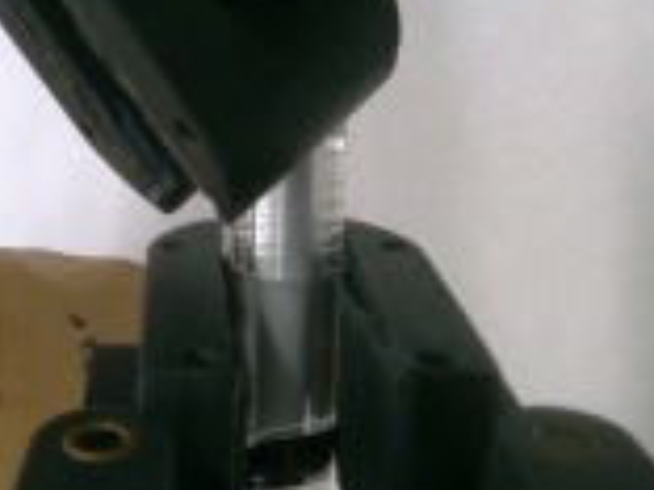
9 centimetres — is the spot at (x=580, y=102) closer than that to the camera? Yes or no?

no

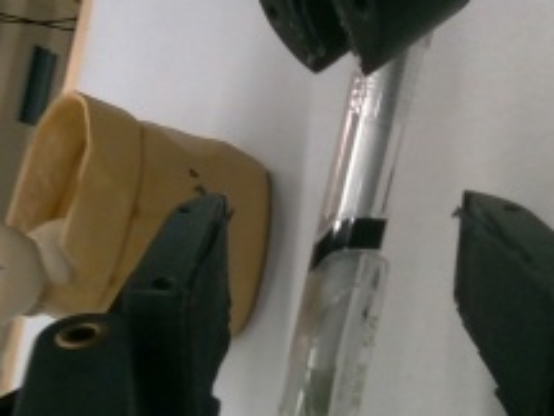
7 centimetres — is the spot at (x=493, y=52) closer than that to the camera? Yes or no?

no

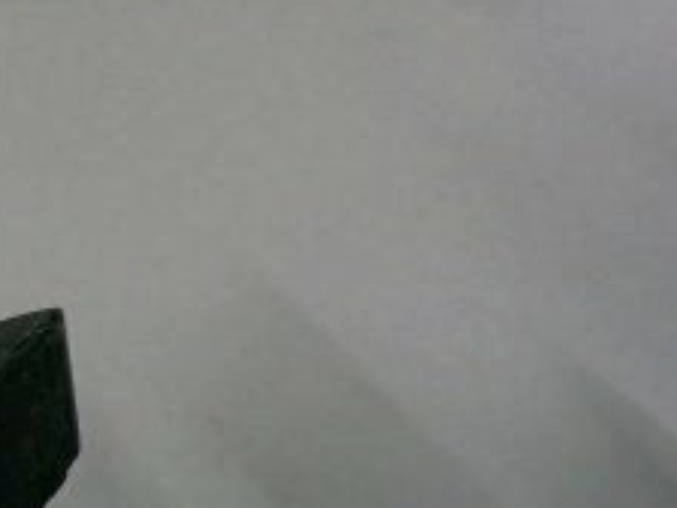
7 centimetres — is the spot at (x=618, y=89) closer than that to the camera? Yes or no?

no

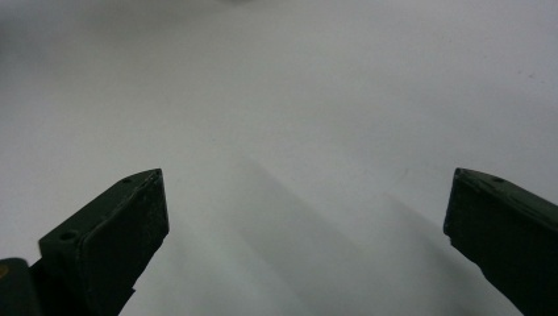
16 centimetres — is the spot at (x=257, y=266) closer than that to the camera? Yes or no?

yes

